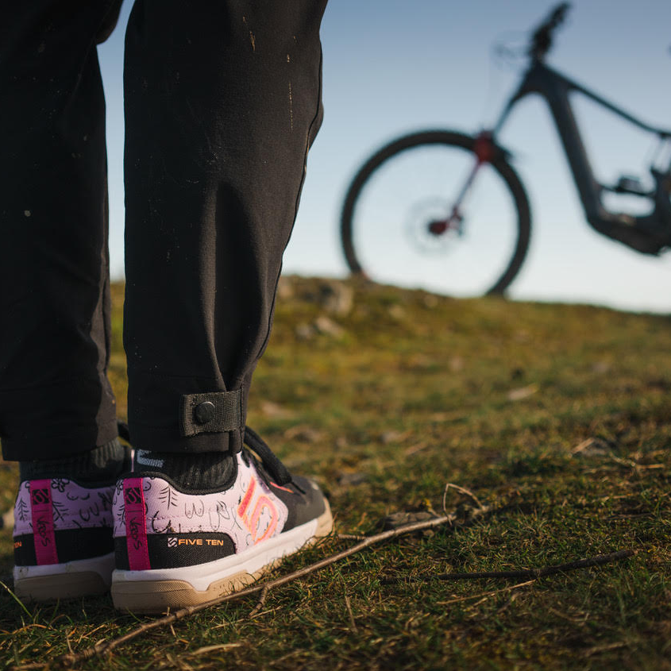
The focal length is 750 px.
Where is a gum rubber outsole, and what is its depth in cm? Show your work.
Pixel: (187, 591)
Opposite edges: (117, 608), (331, 529)
Span in pixels = sqrt((331 - 117)**2 + (608 - 529)**2) = 228 px
True span ~ 14.3 cm
Distance from the camera = focal length * true span / span in pixels = 750 * 14.3 / 228 = 47.0 cm
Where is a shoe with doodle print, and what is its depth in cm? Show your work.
Pixel: (210, 530)
Opposite edges: (113, 571), (321, 492)
Span in pixels = sqrt((321 - 113)**2 + (571 - 492)**2) = 222 px
True span ~ 14.4 cm
Distance from the camera = focal length * true span / span in pixels = 750 * 14.4 / 222 = 48.6 cm
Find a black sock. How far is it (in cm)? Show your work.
Pixel: (80, 465)
Opposite edges: (18, 472), (126, 460)
Span in pixels = sqrt((126 - 18)**2 + (472 - 460)**2) = 109 px
True span ~ 7.8 cm
Distance from the camera = focal length * true span / span in pixels = 750 * 7.8 / 109 = 53.7 cm
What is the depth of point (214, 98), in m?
0.447
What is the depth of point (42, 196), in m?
0.503
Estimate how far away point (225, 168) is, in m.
0.447
